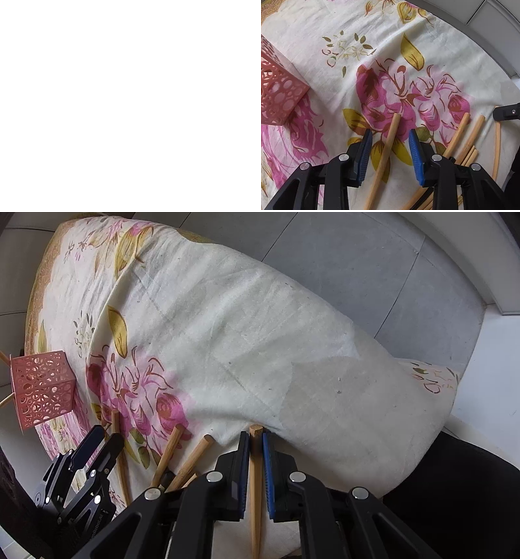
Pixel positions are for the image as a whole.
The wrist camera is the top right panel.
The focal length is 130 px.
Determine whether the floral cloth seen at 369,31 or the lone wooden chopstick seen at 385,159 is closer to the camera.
the lone wooden chopstick
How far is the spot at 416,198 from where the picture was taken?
11.9 cm
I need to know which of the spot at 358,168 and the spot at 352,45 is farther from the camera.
the spot at 352,45
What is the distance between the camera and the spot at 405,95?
14.5 cm
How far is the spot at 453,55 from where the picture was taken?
15.6 cm
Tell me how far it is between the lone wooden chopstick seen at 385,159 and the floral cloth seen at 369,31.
16.0 cm
